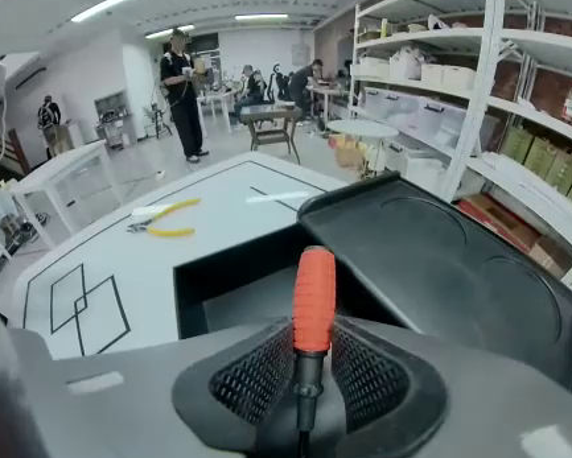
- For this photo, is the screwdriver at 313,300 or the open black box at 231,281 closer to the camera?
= screwdriver
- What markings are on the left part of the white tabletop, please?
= Black outlined, overlapping angular shapes
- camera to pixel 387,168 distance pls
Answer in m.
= 1.83
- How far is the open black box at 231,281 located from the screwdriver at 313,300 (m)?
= 0.11
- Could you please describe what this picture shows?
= A gripper holds a tool with a red-orange handle over a white table with an open black box and yellow-handled pliers, in a workshop with people and shelves in the background.
